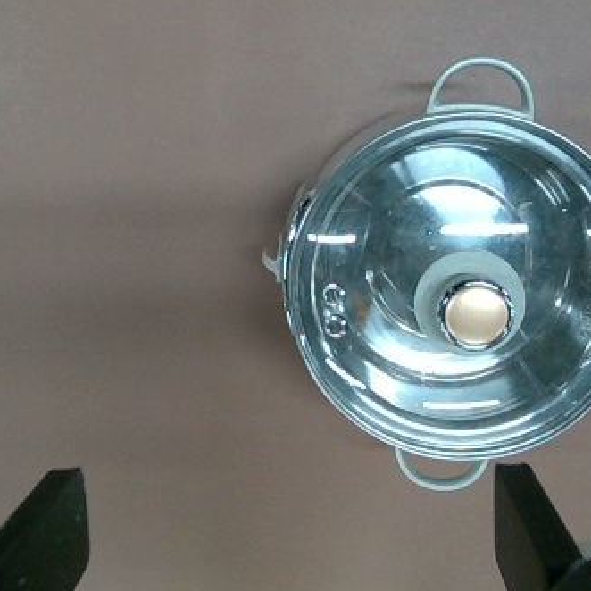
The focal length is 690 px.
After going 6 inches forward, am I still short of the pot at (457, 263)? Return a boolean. true
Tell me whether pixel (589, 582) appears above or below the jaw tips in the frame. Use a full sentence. In the frame, pixel (589, 582) is below the jaw tips.
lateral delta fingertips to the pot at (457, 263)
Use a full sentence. The left/right displacement of the pot at (457, 263) relative to the tool tip is 9.2 centimeters right.
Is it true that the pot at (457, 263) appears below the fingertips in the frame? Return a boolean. False.
